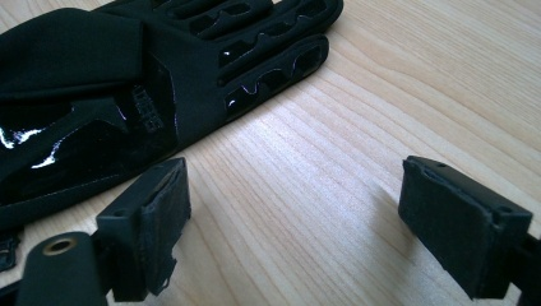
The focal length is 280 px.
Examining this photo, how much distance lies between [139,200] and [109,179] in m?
0.055

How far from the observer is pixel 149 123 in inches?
4.58

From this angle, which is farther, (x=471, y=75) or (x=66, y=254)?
(x=471, y=75)

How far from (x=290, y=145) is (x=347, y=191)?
0.030 meters

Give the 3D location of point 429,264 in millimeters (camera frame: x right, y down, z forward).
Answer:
(57, 39, 98)

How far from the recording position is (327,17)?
14.8 cm

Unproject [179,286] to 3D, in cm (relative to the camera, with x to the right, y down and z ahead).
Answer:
(-3.0, 4.5, 9.3)

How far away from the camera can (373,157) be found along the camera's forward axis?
0.385 ft

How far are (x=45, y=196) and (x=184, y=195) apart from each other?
6.1 centimetres

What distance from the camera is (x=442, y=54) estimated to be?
148mm

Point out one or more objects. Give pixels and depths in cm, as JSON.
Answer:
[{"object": "glove", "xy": [128, 82], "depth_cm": 12.1}]

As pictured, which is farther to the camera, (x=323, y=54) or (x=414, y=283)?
(x=323, y=54)

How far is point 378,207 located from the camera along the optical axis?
107 millimetres

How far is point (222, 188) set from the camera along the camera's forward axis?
10.9cm

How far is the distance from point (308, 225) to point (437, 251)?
1.66 inches

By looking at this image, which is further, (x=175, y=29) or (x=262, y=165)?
(x=175, y=29)

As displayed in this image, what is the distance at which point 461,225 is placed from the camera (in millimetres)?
67

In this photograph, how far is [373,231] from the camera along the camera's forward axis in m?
0.103
